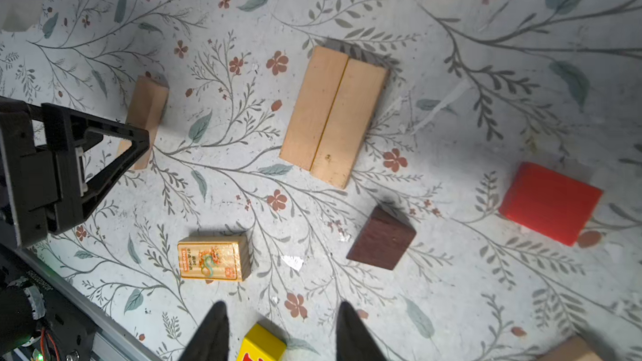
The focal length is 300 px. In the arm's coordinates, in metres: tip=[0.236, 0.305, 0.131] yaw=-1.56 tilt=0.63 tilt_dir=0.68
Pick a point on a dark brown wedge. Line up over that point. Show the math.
Dark brown wedge: at (380, 240)
Spot straight below the gripper: (352, 229)
Offset right in the image ~ 0.020 m
Offset up in the image ~ 0.000 m
Image right, in the arm's axes = (cos(yaw), sin(yaw)) = (cos(-1.56), sin(-1.56)) = (0.011, -1.000)
Image up, in the arm's axes = (-sin(yaw), cos(yaw)) = (1.000, 0.011)
Move = offset right * image right + offset up * image up = 0.020 * (0.011, -1.000) + 0.000 * (1.000, 0.011) = (0.000, -0.020) m
New position = tip + move = (0.236, 0.305) + (0.000, -0.020) = (0.236, 0.285) m
Length of the move = sqrt(0.000**2 + (-0.020)**2) = 0.02000 m
Lined up to begin with (within 0.02 m)? 0.02000 >= 0.02, so no
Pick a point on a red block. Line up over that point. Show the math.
Red block: at (551, 204)
Spot straight below the gripper: (352, 229)
Offset right in the image ~ 0.101 m
Offset up in the image ~ 0.025 m
Image right, in the arm's axes = (cos(yaw), sin(yaw)) = (cos(-1.56), sin(-1.56)) = (0.011, -1.000)
Image up, in the arm's axes = (-sin(yaw), cos(yaw)) = (1.000, 0.011)
Move = offset right * image right + offset up * image up = 0.101 * (0.011, -1.000) + 0.025 * (1.000, 0.011) = (0.026, -0.101) m
New position = tip + move = (0.236, 0.305) + (0.026, -0.101) = (0.262, 0.204) m
Length of the move = sqrt(0.026**2 + (-0.101)**2) = 0.104 m
Lined up to begin with (within 0.02 m)? 0.104 >= 0.02, so no
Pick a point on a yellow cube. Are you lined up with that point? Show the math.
Yellow cube: at (259, 359)
Spot straight below the gripper: (352, 229)
Offset right in the image ~ -0.064 m
Offset up in the image ~ -0.090 m
Image right, in the arm's axes = (cos(yaw), sin(yaw)) = (cos(-1.56), sin(-1.56)) = (0.011, -1.000)
Image up, in the arm's axes = (-sin(yaw), cos(yaw)) = (1.000, 0.011)
Move = offset right * image right + offset up * image up = -0.064 * (0.011, -1.000) + (-0.090) * (1.000, 0.011) = (-0.091, 0.063) m
New position = tip + move = (0.236, 0.305) + (-0.091, 0.063) = (0.145, 0.368) m
Length of the move = sqrt((-0.091)**2 + 0.063**2) = 0.111 m
Lined up (within 0.02 m)? 0.111 >= 0.02, so no
